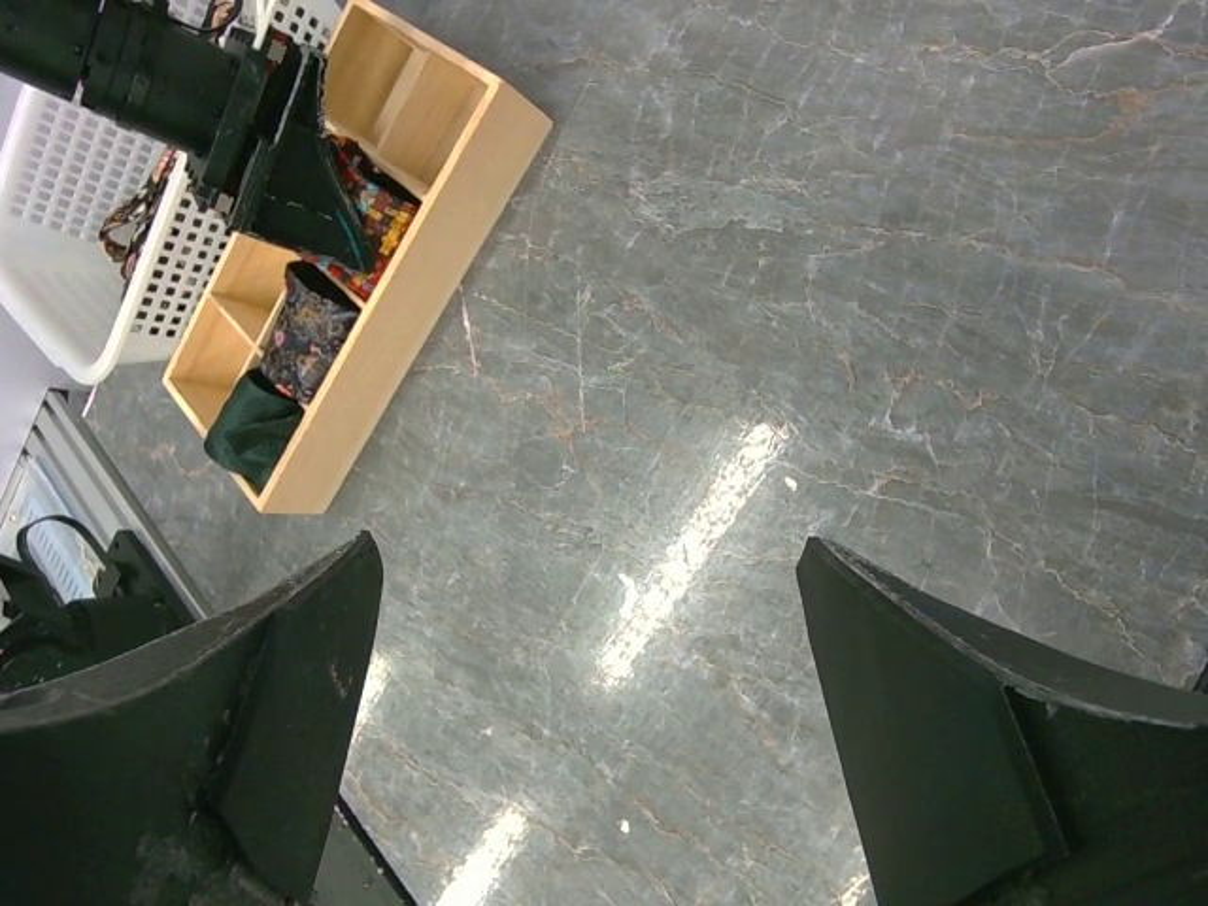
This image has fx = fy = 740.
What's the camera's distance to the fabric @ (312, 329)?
45.4 cm

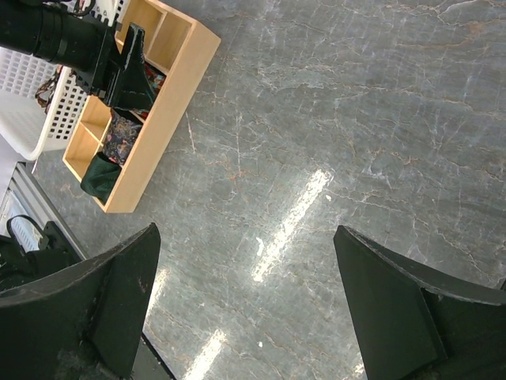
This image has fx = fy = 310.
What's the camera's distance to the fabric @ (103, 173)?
46.2 cm

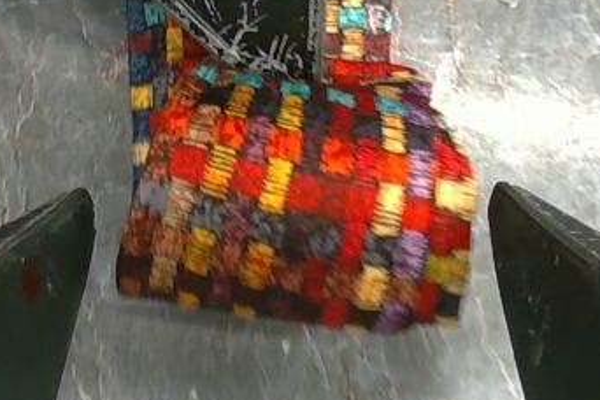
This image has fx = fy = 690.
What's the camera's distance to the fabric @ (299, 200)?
13.6 cm

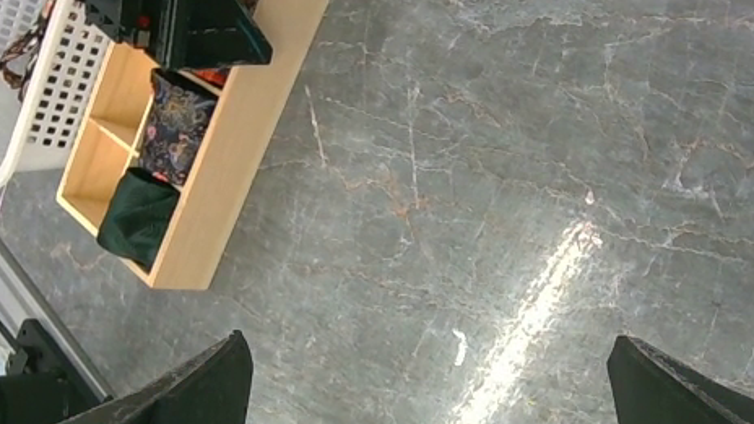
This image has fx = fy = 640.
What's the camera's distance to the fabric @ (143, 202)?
46.8 cm

